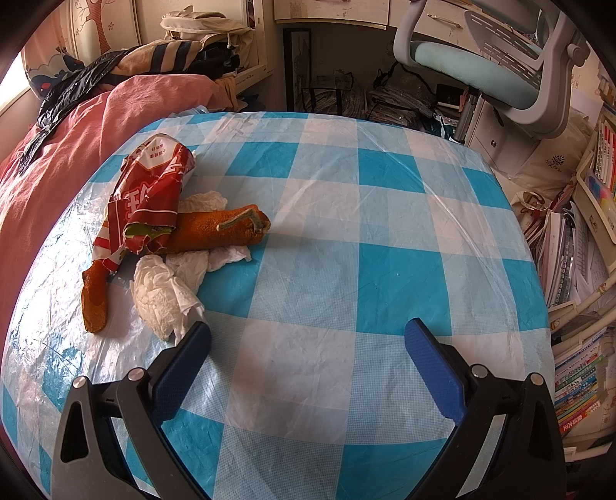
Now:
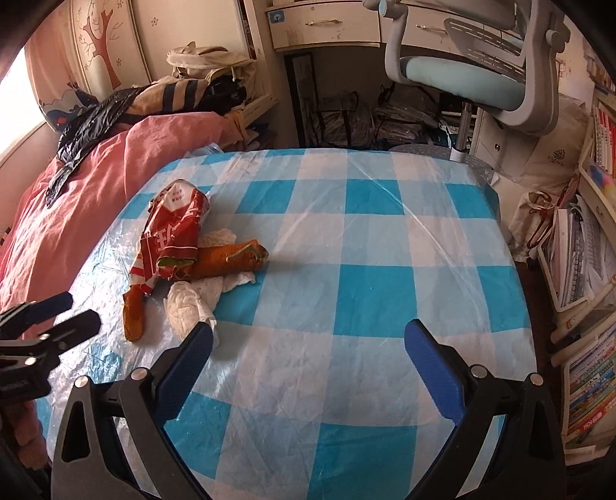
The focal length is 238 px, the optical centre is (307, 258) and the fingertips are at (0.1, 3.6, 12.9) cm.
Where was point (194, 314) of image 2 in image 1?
[169, 297]
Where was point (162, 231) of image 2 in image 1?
[134, 193]
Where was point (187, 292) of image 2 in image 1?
[158, 268]
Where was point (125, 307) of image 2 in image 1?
[84, 288]
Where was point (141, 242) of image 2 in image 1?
[109, 207]
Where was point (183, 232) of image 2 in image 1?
[160, 193]
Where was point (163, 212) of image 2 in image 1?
[138, 170]
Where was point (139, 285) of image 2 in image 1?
[102, 260]
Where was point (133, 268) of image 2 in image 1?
[97, 239]
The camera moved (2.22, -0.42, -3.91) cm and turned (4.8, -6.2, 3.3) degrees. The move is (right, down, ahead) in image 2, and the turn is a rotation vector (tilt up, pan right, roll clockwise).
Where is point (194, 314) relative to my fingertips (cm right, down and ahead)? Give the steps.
Same point in image 1: (169, 297)
Lens distortion: too large to triangulate
Estimated depth ≈ 14.4 cm
Right of the camera ≈ -7.6 cm
Down from the camera ≈ 3.7 cm
Offset = (right, down, depth) - fingertips = (-7.6, 3.7, 14.4) - (0.1, 3.6, 12.9) = (-7.7, 0.1, 1.5) cm
Is that point where the fingertips would close? no
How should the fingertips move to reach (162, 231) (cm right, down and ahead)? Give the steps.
Same point in image 1: (134, 193)
Lens distortion: too large to triangulate
Estimated depth ≈ 20.2 cm
Right of the camera ≈ -14.4 cm
Down from the camera ≈ -2.7 cm
Offset = (right, down, depth) - fingertips = (-14.4, -2.7, 20.2) - (0.1, 3.6, 12.9) = (-14.5, -6.3, 7.3) cm
Is that point where the fingertips would close? no
